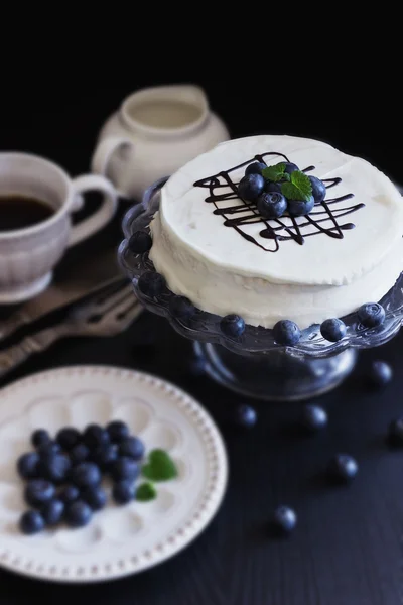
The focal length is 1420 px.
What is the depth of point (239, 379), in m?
0.938
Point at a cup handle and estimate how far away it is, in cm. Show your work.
Position in the image: (101, 213)
Opposite edges: (74, 245), (101, 175)
Size in pixels = √((101 - 74)² + (245 - 175)²) = 75 px
True size ≈ 5.2 cm
Depth = focal length × true size / size in pixels = 1420 × 5.2 / 75 = 98.5 cm
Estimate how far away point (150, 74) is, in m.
1.162
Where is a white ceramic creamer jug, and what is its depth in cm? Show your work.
Position in the image: (155, 136)
Opposite edges: (96, 172), (208, 104)
Size in pixels = √((208 - 96)² + (172 - 104)²) = 131 px
True size ≈ 9.4 cm
Depth = focal length × true size / size in pixels = 1420 × 9.4 / 131 = 101.9 cm
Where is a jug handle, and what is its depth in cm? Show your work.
Position in the image: (108, 152)
Opposite edges: (91, 170), (123, 136)
Size in pixels = √((123 - 91)² + (170 - 136)²) = 47 px
True size ≈ 3.3 cm
Depth = focal length × true size / size in pixels = 1420 × 3.3 / 47 = 99.7 cm
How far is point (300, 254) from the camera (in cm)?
81.0
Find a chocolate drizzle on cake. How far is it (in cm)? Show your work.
Position in the image: (280, 224)
Opposite edges: (193, 184), (353, 224)
Size in pixels = √((353 - 193)² + (224 - 184)²) = 165 px
True size ≈ 9.6 cm
Depth = focal length × true size / size in pixels = 1420 × 9.6 / 165 = 82.6 cm
